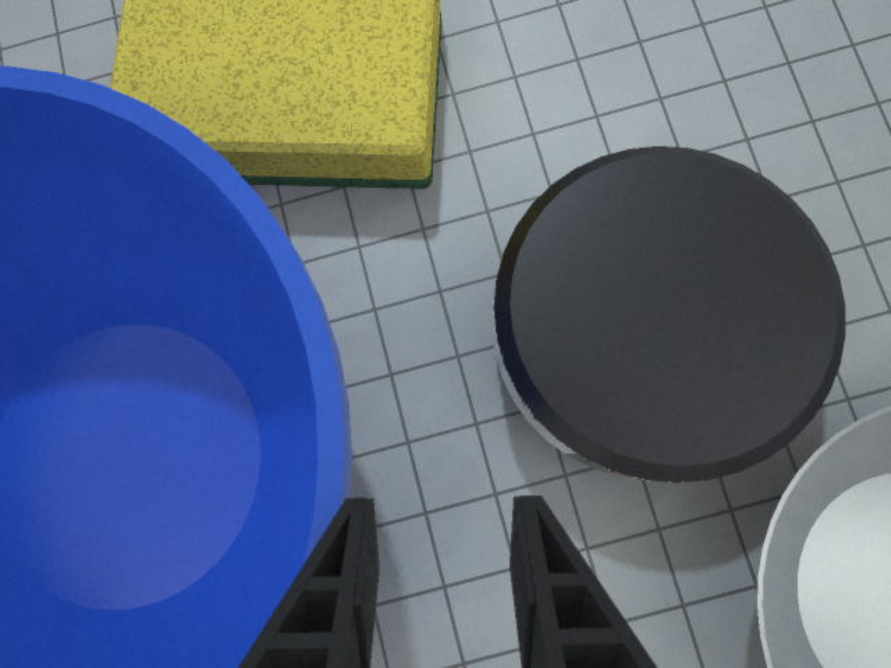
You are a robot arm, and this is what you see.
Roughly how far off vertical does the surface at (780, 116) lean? 90°
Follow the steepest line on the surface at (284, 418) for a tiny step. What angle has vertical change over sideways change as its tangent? 52°
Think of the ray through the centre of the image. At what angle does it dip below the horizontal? 79°
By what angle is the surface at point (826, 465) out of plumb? 38°
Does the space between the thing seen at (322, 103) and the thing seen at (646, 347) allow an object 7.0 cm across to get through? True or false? false
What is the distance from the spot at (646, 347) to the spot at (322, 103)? 11.0 cm
